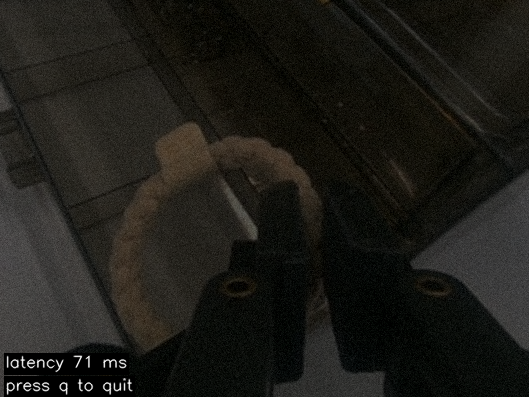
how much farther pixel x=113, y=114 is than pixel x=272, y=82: 6 cm
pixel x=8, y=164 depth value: 16 cm
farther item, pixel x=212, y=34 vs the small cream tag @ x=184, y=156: pixel x=212, y=34
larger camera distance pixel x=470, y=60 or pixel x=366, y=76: pixel x=470, y=60
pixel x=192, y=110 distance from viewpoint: 21 cm
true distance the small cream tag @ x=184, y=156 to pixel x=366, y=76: 5 cm
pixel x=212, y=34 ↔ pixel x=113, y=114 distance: 7 cm
